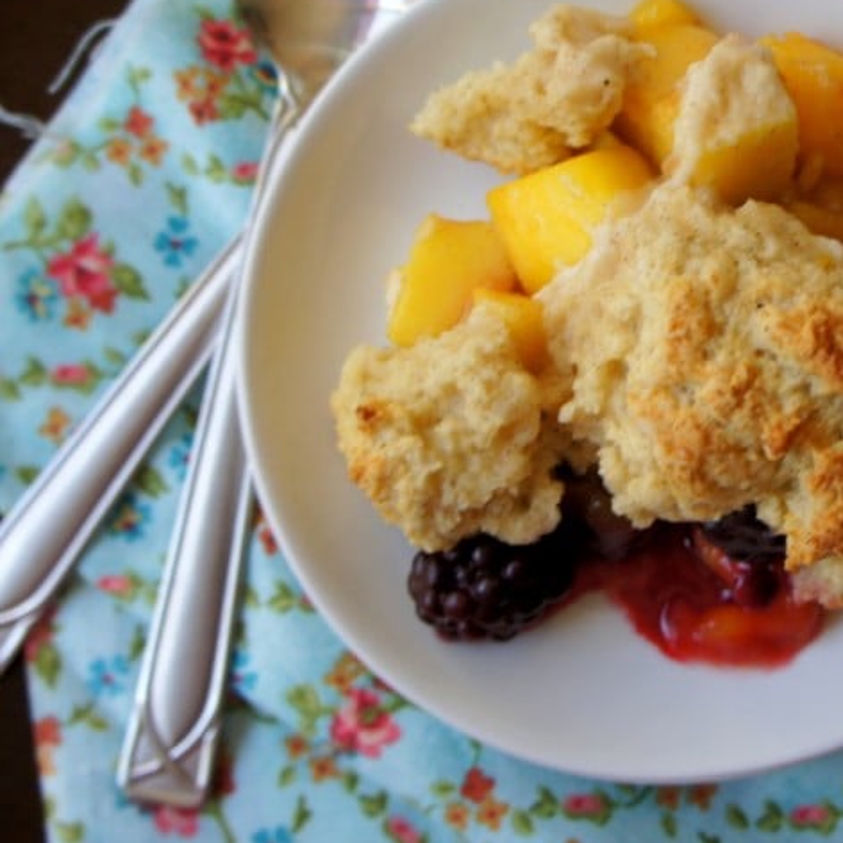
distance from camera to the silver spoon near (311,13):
35.5 cm.
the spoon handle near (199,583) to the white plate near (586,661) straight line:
6.9 cm.
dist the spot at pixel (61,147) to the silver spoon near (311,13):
5.1 cm.
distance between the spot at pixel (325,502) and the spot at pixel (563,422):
4.9 cm.
